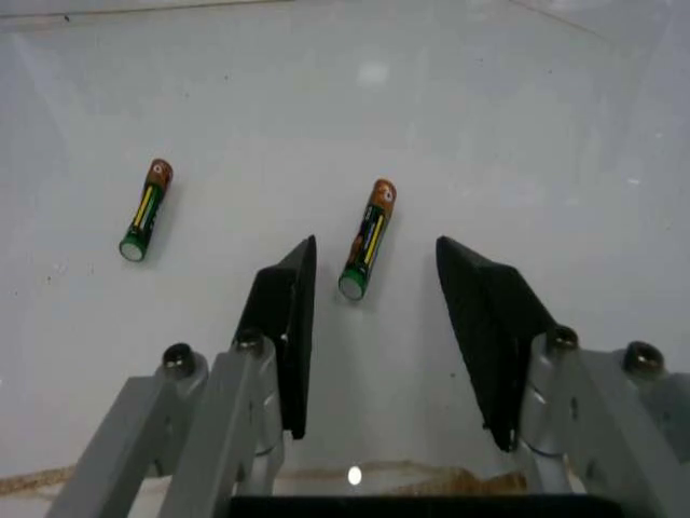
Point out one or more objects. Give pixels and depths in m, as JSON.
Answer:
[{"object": "battery", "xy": [367, 254], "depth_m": 0.126}]

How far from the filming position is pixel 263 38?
0.831ft

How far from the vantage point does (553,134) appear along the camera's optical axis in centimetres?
16.8

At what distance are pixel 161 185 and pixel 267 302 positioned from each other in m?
0.095

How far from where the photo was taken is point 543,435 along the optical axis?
82 mm

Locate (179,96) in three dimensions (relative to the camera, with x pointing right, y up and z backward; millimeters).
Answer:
(-102, 78, -218)

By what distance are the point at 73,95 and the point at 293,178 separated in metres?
0.179

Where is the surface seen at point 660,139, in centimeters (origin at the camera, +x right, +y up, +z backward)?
(14.8, 4.3, -16.0)

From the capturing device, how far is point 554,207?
143 millimetres

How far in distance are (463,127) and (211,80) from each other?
159 mm

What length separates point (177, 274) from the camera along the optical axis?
0.141 meters

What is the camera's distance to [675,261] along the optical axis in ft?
0.408

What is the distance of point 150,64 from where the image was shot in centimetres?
24.8

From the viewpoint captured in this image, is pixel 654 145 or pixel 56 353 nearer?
pixel 56 353

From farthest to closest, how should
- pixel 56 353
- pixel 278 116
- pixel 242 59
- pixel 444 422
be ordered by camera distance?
pixel 242 59 → pixel 278 116 → pixel 56 353 → pixel 444 422

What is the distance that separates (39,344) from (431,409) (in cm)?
14.2

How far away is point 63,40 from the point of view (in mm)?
287

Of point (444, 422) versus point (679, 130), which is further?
point (679, 130)
